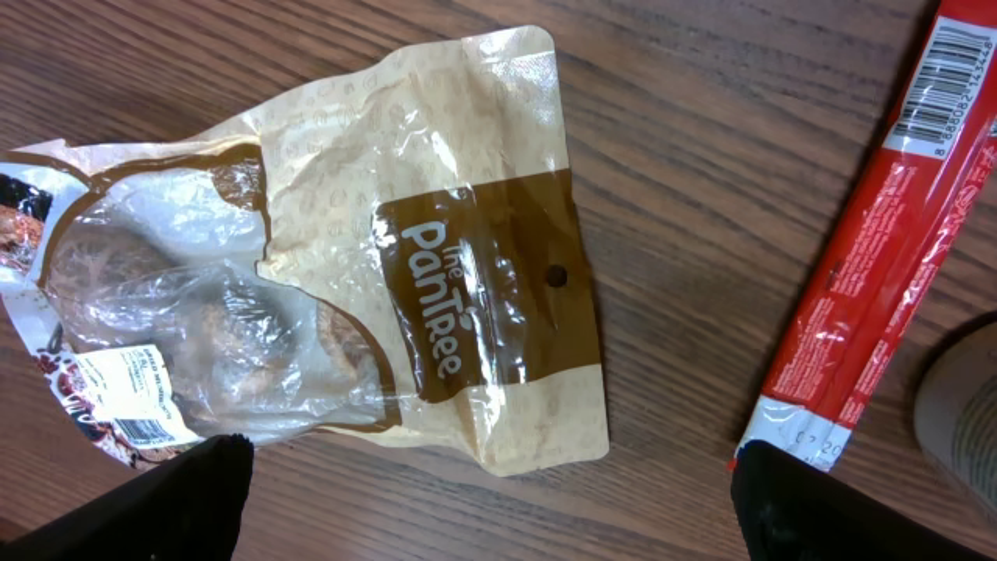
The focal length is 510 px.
* **gripper tip distance to the barcode at 943,92:** 6 inches
* **wrist-cam end effector alignment to the packet at 932,161:** Right by 5 inches; up by 2 inches
* **sensor-to-packet at 932,161 distance:** 5 inches
